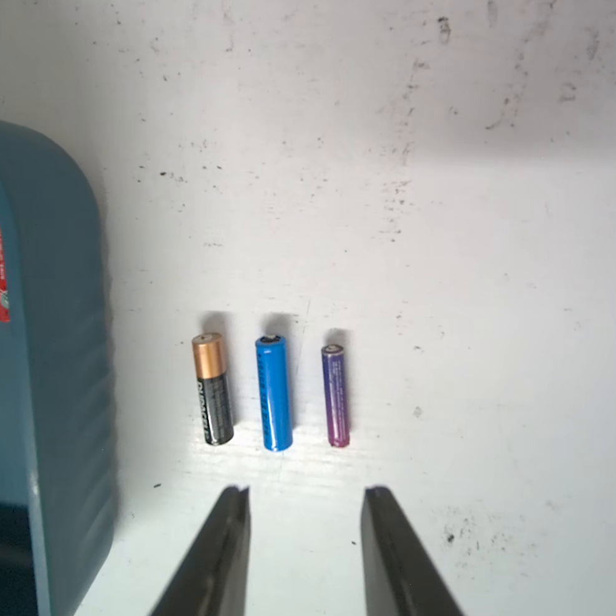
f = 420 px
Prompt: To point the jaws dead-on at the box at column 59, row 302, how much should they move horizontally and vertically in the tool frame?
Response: left: 0.089 m / up: 0.009 m

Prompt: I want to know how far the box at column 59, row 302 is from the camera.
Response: about 0.156 m

